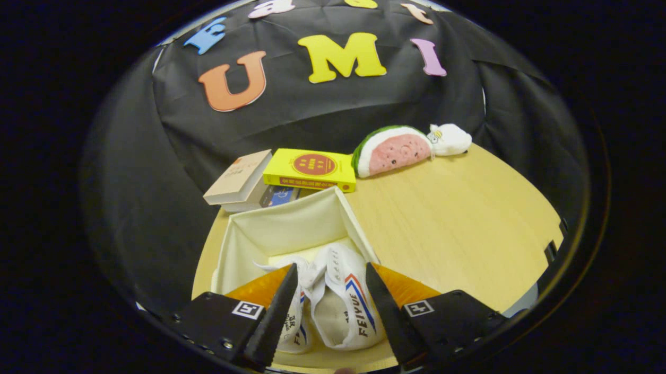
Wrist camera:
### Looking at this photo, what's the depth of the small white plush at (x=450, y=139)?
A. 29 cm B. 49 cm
B

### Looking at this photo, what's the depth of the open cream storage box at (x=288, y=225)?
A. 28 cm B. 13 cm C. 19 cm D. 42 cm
A

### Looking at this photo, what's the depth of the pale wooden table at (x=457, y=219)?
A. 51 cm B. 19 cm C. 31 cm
C

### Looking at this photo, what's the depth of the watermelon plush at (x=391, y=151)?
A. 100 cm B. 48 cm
B

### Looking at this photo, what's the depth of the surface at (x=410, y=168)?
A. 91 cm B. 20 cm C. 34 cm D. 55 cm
D

